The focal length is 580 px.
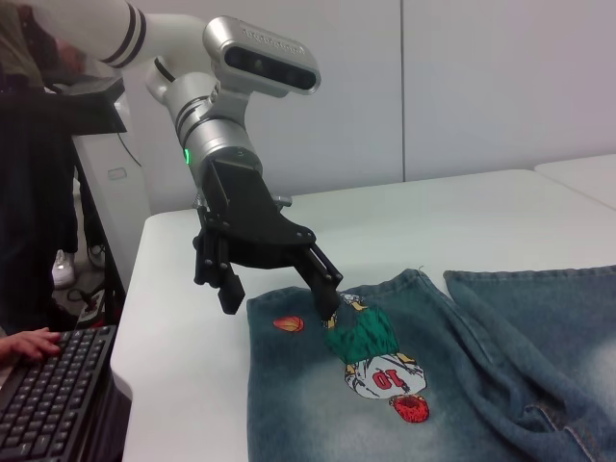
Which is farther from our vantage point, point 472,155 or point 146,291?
point 472,155

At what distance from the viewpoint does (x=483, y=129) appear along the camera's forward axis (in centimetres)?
87.4

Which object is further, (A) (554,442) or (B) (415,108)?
(B) (415,108)

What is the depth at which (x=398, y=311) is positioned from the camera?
0.54 metres

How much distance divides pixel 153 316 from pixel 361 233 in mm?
272

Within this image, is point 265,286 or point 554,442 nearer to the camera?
point 554,442

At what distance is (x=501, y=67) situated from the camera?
0.83 metres

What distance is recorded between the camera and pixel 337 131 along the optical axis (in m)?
0.85

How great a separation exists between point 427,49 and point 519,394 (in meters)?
0.54

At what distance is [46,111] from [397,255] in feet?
4.37

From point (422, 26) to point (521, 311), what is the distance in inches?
17.50

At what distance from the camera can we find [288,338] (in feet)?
1.69

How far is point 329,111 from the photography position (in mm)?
832

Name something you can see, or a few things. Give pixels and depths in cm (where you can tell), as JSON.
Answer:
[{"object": "keyboard", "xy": [48, 386]}, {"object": "shorts", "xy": [462, 386], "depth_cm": 43.7}]

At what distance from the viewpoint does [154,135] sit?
0.84 metres

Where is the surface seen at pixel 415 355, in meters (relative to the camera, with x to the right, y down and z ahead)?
(0.083, 0.101, 0.477)

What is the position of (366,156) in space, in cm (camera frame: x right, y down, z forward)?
(7.8, -11.4, 87.2)

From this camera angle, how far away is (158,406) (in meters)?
0.45
